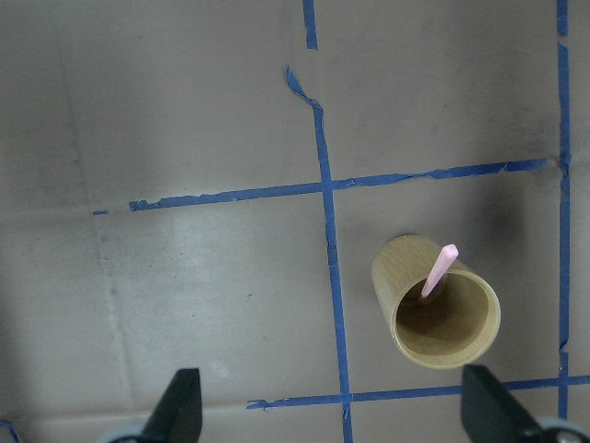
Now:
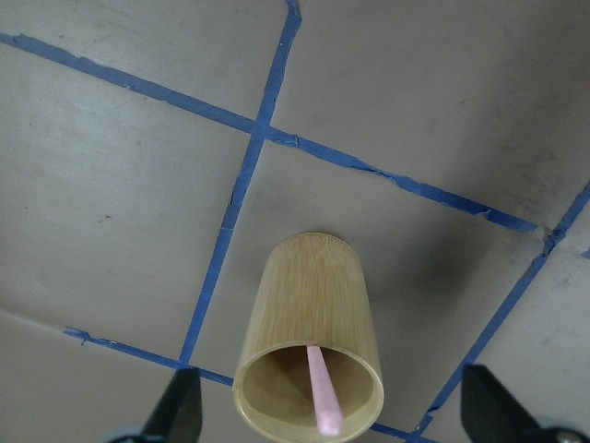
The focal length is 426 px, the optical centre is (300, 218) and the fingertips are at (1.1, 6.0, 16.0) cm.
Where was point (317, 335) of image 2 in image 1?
[429, 269]
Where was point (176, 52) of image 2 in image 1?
[257, 164]
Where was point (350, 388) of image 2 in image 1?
[470, 302]
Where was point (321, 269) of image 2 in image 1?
[411, 248]
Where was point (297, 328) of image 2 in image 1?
[413, 273]
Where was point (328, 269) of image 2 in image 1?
[416, 246]
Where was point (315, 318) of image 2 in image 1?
[423, 265]
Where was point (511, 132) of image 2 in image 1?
[488, 108]
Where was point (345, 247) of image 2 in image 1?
[421, 237]
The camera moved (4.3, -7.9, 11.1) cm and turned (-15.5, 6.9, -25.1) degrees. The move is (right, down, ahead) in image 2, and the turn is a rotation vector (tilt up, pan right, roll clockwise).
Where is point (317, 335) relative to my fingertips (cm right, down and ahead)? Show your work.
Match in image 1: (429, 269)
Lens distortion: small
Without the rotation = (429, 269) rotated by (15.5, -6.9, 25.1) degrees = (367, 194)
Parallax in y = 194 - 335 = -141 px
Pixels from centre = 194 - 218 = -24 px
Depth = (focal length * move down - pixels from centre * move ahead) / parallax = (426 * (-7.9) - (-24) * 11.1) / (-141) = (-3365.4 - (-266.4)) / (-141) = -3099 / (-141) = 22.0 cm
Right of the camera = (x - centre x) * depth / focal length = (317 - 300) * 22.0 / 426 = 0.9 cm
Down from the camera = (y - centre y) * depth / focal length = (335 - 218) * 22.0 / 426 = 6.0 cm
From the fingertips = (right, down, depth) - fingertips = (0.9, 6.0, 22.0) - (1.1, 6.0, 16.0) = (-0.2, 0.0, 6.0) cm
Is that point where the fingertips would close? no
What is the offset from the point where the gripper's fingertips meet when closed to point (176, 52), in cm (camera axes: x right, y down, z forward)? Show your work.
Match in image 1: (257, 164)
Lens distortion: small
Without the rotation = (257, 164) rotated by (15.5, -6.9, 25.1) degrees = (257, 15)
Parallax in x = 257 - 176 = 81 px
Pixels from centre = 257 - 300 = -43 px
Depth = (focal length * move right - pixels from centre * move ahead) / parallax = (426 * 4.3 - (-43) * 11.1) / 81 = (1831.8 - (-477.3)) / 81 = 2309.1 / 81 = 28.5 cm
Right of the camera = (x - centre x) * depth / focal length = (176 - 300) * 28.5 / 426 = -8.3 cm
Down from the camera = (y - centre y) * depth / focal length = (52 - 218) * 28.5 / 426 = -11.1 cm
From the fingertips = (right, down, depth) - fingertips = (-8.3, -11.1, 28.5) - (1.1, 6.0, 16.0) = (-9.4, -17.1, 12.5) cm
Is that point where the fingertips would close? no
